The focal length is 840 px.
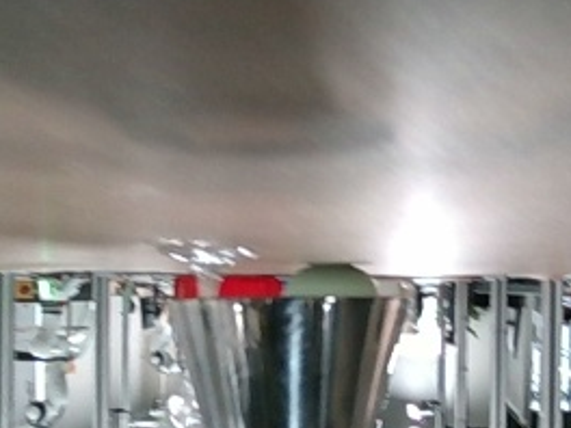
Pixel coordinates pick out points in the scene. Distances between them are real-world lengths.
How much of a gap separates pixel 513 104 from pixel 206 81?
0.127ft

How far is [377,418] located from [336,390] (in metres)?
0.014

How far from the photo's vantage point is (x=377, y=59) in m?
0.087

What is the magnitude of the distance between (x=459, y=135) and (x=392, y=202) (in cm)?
10.9

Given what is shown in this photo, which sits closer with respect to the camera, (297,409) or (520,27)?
(520,27)

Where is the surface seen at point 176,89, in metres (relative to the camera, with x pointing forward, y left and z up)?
(0.102, 0.013, 0.015)

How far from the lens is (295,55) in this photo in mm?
86

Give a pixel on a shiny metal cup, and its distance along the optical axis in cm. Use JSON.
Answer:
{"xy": [288, 403], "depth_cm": 12.6}

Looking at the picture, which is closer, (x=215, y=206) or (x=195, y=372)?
(x=195, y=372)

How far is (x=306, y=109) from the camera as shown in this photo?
11.2 cm

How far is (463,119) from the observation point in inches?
4.57

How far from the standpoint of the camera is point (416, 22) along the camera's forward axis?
0.244 feet

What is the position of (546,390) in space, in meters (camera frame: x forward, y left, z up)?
(1.673, -0.538, -0.363)

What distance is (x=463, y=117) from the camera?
11.4 centimetres

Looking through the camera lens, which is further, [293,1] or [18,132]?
[18,132]

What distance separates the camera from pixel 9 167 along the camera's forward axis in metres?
0.172

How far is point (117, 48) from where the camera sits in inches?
3.38
